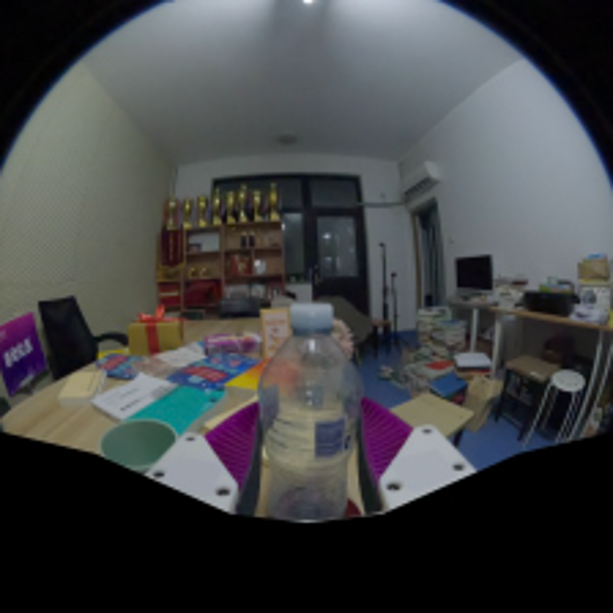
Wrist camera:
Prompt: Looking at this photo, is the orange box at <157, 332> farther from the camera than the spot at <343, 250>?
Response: No

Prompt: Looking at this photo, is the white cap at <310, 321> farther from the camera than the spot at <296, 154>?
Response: No

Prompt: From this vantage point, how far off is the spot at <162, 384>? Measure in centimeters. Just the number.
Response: 44.5

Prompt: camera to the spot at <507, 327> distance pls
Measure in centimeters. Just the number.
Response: 163.5

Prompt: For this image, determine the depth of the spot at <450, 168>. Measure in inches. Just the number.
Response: 86.8

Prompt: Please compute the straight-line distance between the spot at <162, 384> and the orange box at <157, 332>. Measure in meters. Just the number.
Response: 0.369

